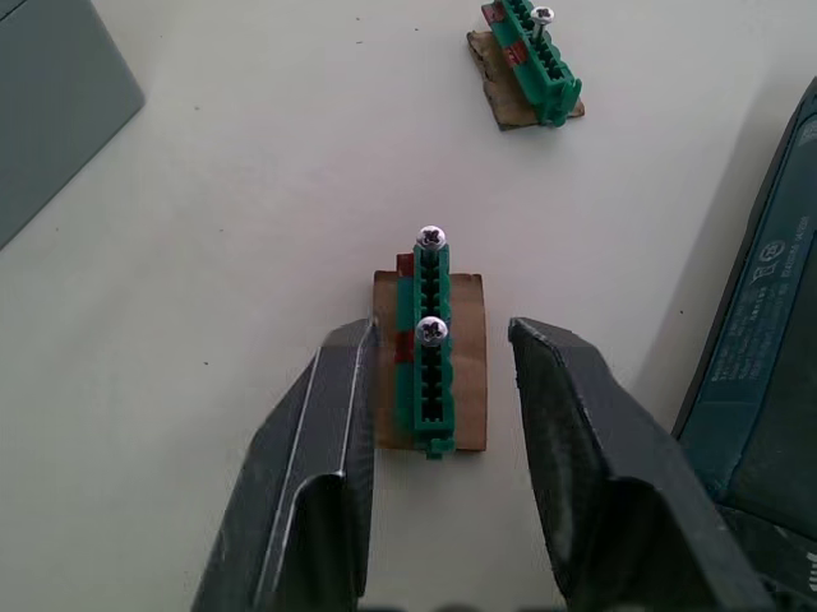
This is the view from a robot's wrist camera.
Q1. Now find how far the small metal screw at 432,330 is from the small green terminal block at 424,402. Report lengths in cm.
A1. 1.4 centimetres.

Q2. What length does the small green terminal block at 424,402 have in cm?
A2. 4.7 centimetres.

